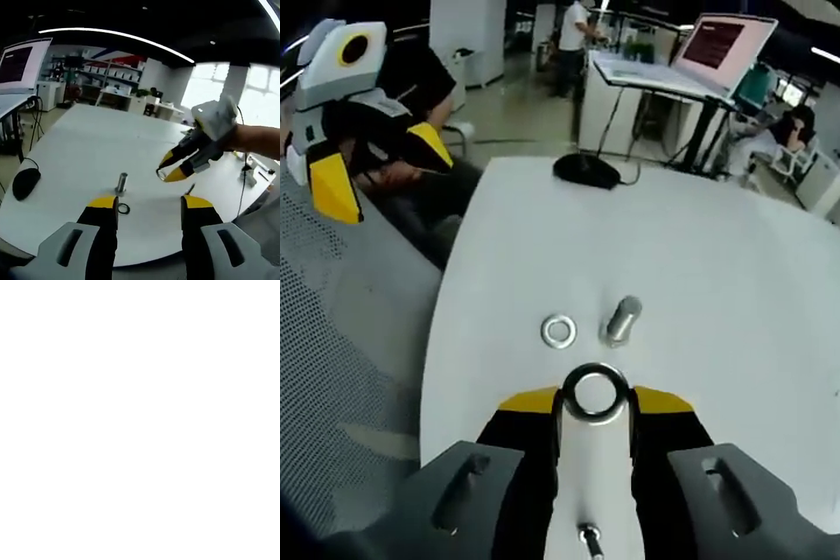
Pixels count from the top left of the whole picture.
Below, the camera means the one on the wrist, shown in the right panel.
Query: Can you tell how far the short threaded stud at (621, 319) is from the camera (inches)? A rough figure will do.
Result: 8 inches
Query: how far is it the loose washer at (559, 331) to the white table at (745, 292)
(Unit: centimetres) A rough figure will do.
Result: 27 centimetres
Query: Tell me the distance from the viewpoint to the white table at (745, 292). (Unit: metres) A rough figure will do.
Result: 0.31 metres
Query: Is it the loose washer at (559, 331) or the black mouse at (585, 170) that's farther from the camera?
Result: the black mouse
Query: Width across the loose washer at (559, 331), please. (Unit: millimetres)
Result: 37 millimetres
